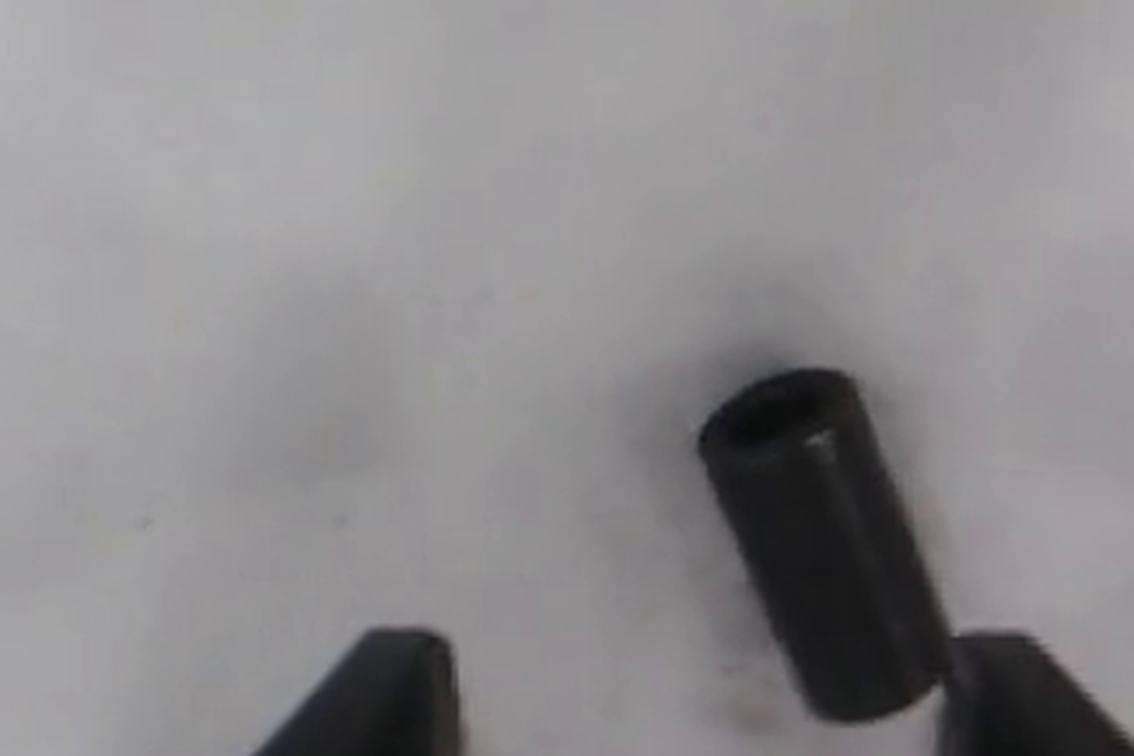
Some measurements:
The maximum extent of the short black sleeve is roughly 36 millimetres.
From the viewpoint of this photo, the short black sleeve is 164 millimetres away.
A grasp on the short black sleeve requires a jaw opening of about 17 millimetres.
